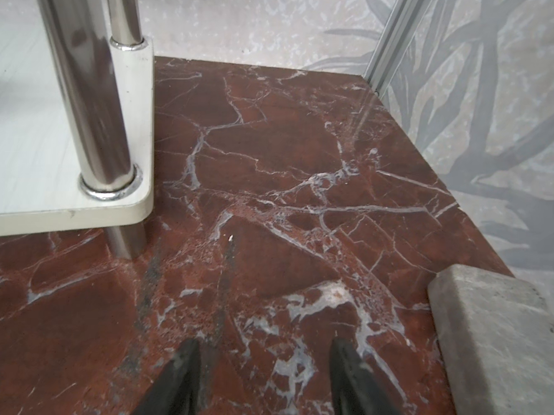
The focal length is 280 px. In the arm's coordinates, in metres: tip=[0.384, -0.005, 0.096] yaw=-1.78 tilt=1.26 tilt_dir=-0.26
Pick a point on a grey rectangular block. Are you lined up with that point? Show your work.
Grey rectangular block: at (521, 390)
Going straight down, the gripper lands at: (239, 407)
Error right in the image ≈ 0.152 m
Error up in the image ≈ 0.008 m
Image right, in the arm's axes = (cos(yaw), sin(yaw)) = (cos(-1.78), sin(-1.78)) = (-0.208, -0.978)
Image up, in the arm's axes = (-sin(yaw), cos(yaw)) = (0.978, -0.208)
Move = error right × image right + error up × image up = 0.152 × (-0.208, -0.978) + 0.008 × (0.978, -0.208) = (-0.024, -0.150) m
New position = tip + move = (0.384, -0.005) + (-0.024, -0.150) = (0.360, -0.155) m
Length of the move = √((-0.024)² + (-0.150)²) = 0.152 m
Lined up (within 0.02 m)? 0.152 ≥ 0.02, so no
